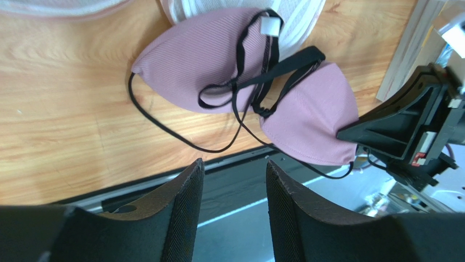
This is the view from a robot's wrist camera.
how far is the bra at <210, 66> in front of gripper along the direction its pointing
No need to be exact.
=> Approximately 5 in.
